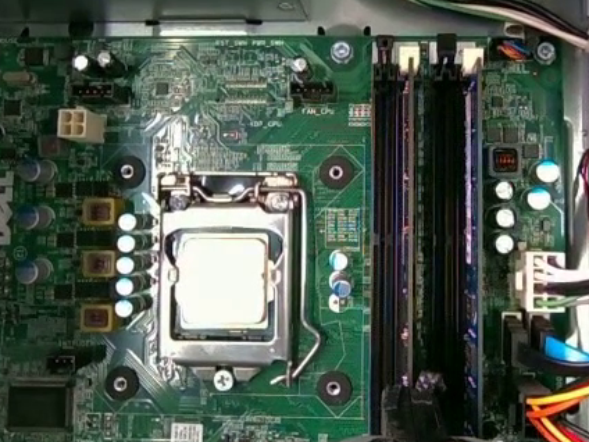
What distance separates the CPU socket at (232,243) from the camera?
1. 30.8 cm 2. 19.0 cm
2.
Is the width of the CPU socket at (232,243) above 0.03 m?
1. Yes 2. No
1.
